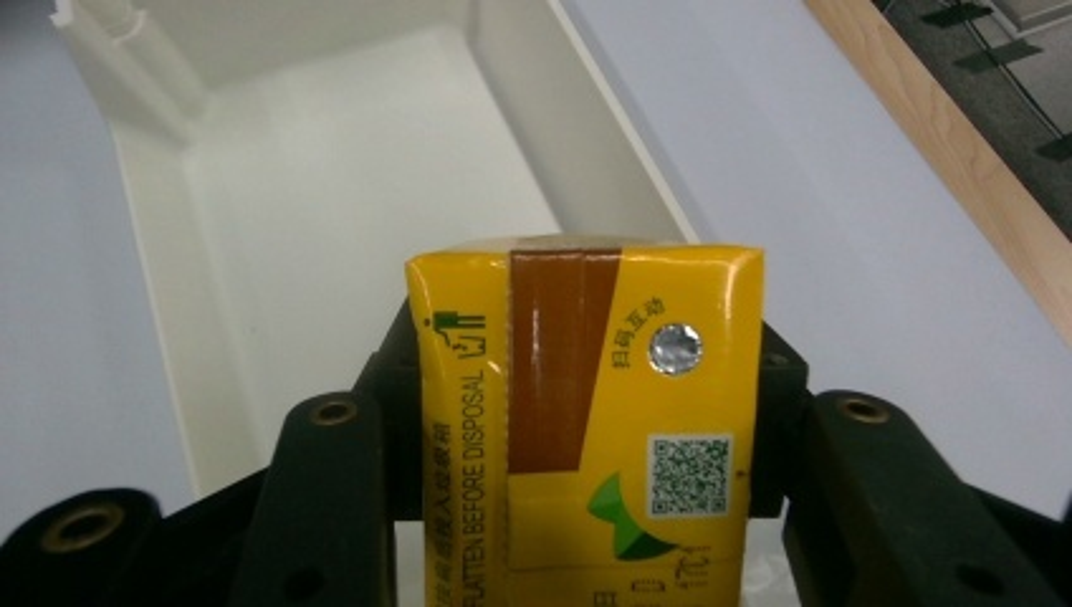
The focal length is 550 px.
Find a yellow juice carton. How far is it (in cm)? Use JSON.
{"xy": [590, 337], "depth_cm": 7.1}
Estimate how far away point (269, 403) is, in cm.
24.7
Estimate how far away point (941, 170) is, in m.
0.337
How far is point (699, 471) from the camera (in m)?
0.073
